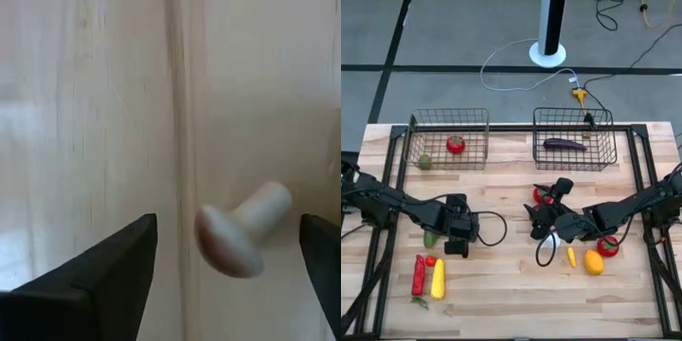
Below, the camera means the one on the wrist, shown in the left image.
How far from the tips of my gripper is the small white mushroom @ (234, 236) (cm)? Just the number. 1.3
